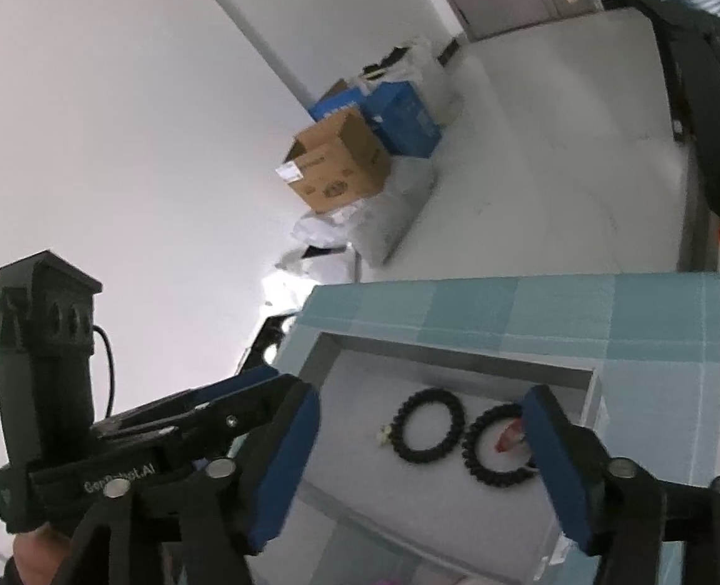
* **relative depth the spot at x=264, y=154 wrt the tray at x=351, y=356:** 35.0in
* **estimated depth of the spot at x=414, y=167:** 46.0in
* **the spot at x=554, y=527 camera distance:** 4.4in
* **depth of the spot at x=280, y=437:** 3.4in
* **far object the spot at x=522, y=99 vs the spot at x=541, y=431:** the spot at x=522, y=99
